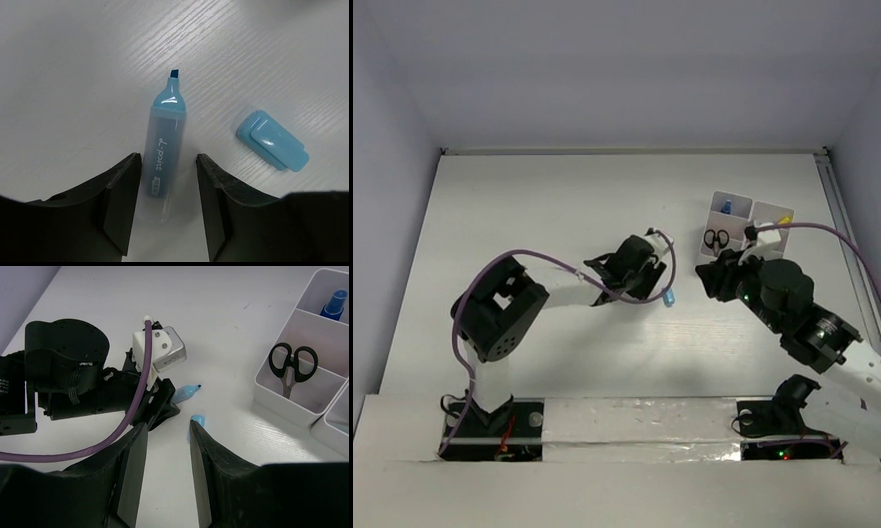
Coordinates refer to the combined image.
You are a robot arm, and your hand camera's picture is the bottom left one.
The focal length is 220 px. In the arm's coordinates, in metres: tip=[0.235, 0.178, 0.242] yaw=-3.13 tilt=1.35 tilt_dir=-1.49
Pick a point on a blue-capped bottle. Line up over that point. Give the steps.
Blue-capped bottle: at (334, 305)
Spot straight below the gripper: (216, 471)
Gap right in the picture ≈ 0.174 m
Gap up in the picture ≈ 0.160 m
Picture right, in the arm's axes = (cos(yaw), sin(yaw)) = (cos(-3.13), sin(-3.13)) = (-1.000, -0.012)
Picture up, in the arm's axes = (-sin(yaw), cos(yaw)) = (0.012, -1.000)
Move = gap right × picture right + gap up × picture up = 0.174 × (-1.000, -0.012) + 0.160 × (0.012, -1.000) = (-0.172, -0.162) m
Goal = tip + move = (0.235, 0.178) + (-0.172, -0.162) = (0.063, 0.016) m
Distance to move = √((-0.172)² + (-0.162)²) = 0.236 m
Lined up before moving (within 0.02 m)? 0.236 ≥ 0.02, so no
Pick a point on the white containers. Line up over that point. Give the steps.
White containers: at (284, 408)
Spot straight below the gripper: (216, 471)
Gap right in the picture ≈ 0.109 m
Gap up in the picture ≈ 0.074 m
Picture right, in the arm's axes = (cos(yaw), sin(yaw)) = (cos(-3.13), sin(-3.13)) = (-1.000, -0.012)
Picture up, in the arm's axes = (-sin(yaw), cos(yaw)) = (0.012, -1.000)
Move = gap right × picture right + gap up × picture up = 0.109 × (-1.000, -0.012) + 0.074 × (0.012, -1.000) = (-0.108, -0.075) m
Goal = tip + move = (0.235, 0.178) + (-0.108, -0.075) = (0.127, 0.103) m
Distance to move = √((-0.108)² + (-0.075)²) = 0.131 m
Lined up before moving (within 0.02 m)? 0.131 ≥ 0.02, so no
